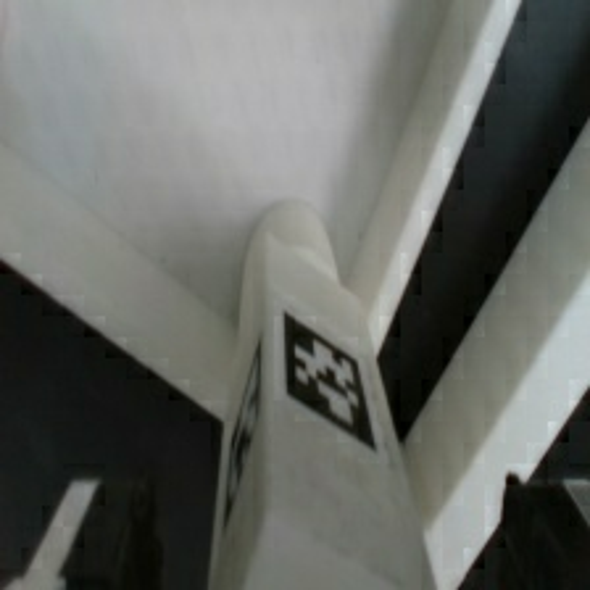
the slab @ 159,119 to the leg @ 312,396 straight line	8.4 cm
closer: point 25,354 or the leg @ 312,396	the leg @ 312,396
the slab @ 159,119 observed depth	13.7 cm
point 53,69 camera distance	13.1 cm
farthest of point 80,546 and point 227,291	point 227,291
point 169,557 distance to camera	18.0 cm
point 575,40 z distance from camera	14.2 cm
